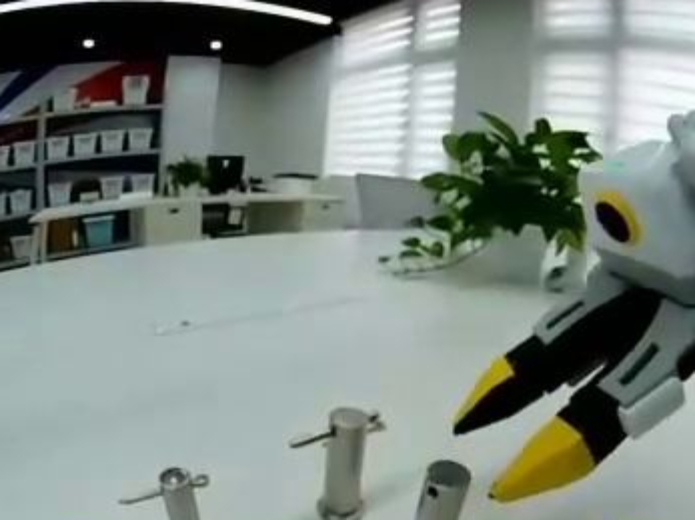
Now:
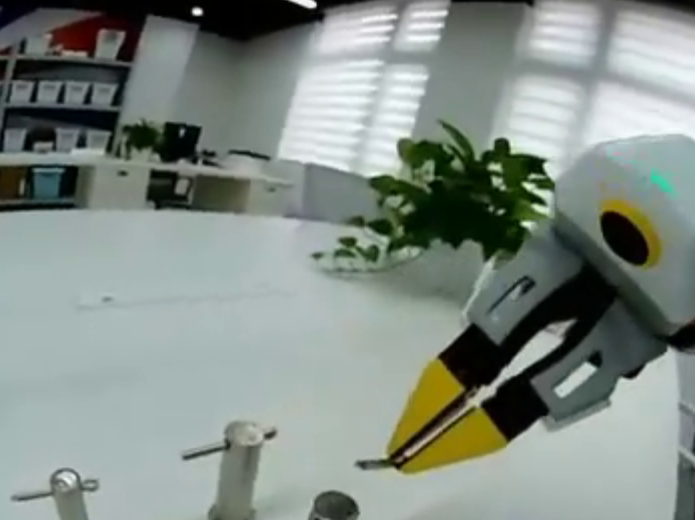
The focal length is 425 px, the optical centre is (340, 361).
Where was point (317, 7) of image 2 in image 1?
[332, 21]
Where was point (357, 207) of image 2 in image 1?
[413, 208]
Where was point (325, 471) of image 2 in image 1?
[430, 450]
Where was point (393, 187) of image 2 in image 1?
[446, 183]
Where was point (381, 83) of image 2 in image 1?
[411, 86]
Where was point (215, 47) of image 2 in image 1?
[241, 76]
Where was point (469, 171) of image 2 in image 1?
[516, 156]
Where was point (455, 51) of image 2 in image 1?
[476, 42]
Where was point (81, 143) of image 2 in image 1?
[127, 188]
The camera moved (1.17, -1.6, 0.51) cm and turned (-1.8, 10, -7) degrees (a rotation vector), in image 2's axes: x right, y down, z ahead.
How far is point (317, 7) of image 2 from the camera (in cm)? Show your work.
In image 1: (332, 21)
Lens distortion: too large to triangulate
Estimated depth ≈ 328.6 cm
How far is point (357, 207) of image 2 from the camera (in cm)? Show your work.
In image 1: (413, 208)
Lens distortion: too large to triangulate
Estimated depth ≈ 143.4 cm
